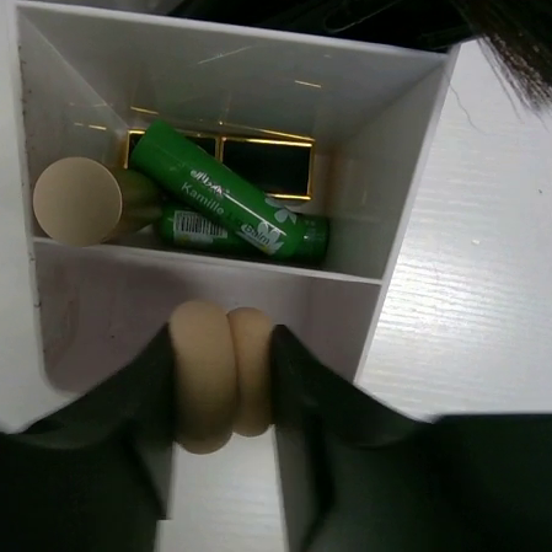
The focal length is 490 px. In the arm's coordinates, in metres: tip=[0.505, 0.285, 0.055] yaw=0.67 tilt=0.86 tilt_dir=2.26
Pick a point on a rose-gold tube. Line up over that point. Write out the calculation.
Rose-gold tube: pixel (84, 199)
Spot straight below the gripper: (224, 333)
Gap right in the picture ≈ -0.031 m
Gap up in the picture ≈ 0.036 m
Picture right, in the arm's axes = (cos(yaw), sin(yaw)) = (cos(0.67), sin(0.67)) = (0.784, 0.621)
Picture up, in the arm's axes = (-sin(yaw), cos(yaw)) = (-0.621, 0.784)
Move = gap right · picture right + gap up · picture up = -0.031 · (0.784, 0.621) + 0.036 · (-0.621, 0.784) = (-0.047, 0.009) m
Goal = tip + move = (0.505, 0.285) + (-0.047, 0.009) = (0.458, 0.294) m
Distance to move = √((-0.047)² + 0.009²) = 0.048 m
Lined up already (within 0.02 m)? 0.048 ≥ 0.02, so no
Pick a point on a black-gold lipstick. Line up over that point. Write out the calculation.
Black-gold lipstick: pixel (255, 159)
Spot straight below the gripper: (224, 333)
Gap right in the picture ≈ 0.010 m
Gap up in the picture ≈ 0.063 m
Picture right, in the arm's axes = (cos(yaw), sin(yaw)) = (cos(0.67), sin(0.67)) = (0.784, 0.621)
Picture up, in the arm's axes = (-sin(yaw), cos(yaw)) = (-0.621, 0.784)
Move = gap right · picture right + gap up · picture up = 0.010 · (0.784, 0.621) + 0.063 · (-0.621, 0.784) = (-0.031, 0.056) m
Goal = tip + move = (0.505, 0.285) + (-0.031, 0.056) = (0.474, 0.341) m
Distance to move = √((-0.031)² + 0.056²) = 0.064 m
Lined up already (within 0.02 m)? 0.064 ≥ 0.02, so no
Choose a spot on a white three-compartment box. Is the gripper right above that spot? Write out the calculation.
White three-compartment box: pixel (406, 183)
Spot straight below the gripper: (224, 333)
Gap right in the picture ≈ 0.045 m
Gap up in the picture ≈ 0.041 m
Picture right, in the arm's axes = (cos(yaw), sin(yaw)) = (cos(0.67), sin(0.67)) = (0.784, 0.621)
Picture up, in the arm's axes = (-sin(yaw), cos(yaw)) = (-0.621, 0.784)
Move = gap right · picture right + gap up · picture up = 0.045 · (0.784, 0.621) + 0.041 · (-0.621, 0.784) = (0.010, 0.060) m
Goal = tip + move = (0.505, 0.285) + (0.010, 0.060) = (0.515, 0.345) m
Distance to move = √(0.010² + 0.060²) = 0.061 m
Lined up (within 0.02 m)? 0.061 ≥ 0.02, so no
